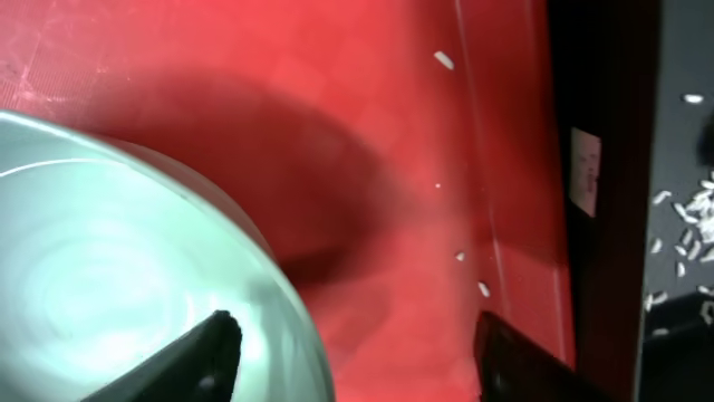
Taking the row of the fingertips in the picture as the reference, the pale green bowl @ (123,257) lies above it.
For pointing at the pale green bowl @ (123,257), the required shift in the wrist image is up.
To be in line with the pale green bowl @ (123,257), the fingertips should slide 6.3 cm to the left.
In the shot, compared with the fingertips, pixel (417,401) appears lower.
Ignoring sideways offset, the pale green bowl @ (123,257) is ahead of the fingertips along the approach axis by 1.0 cm.
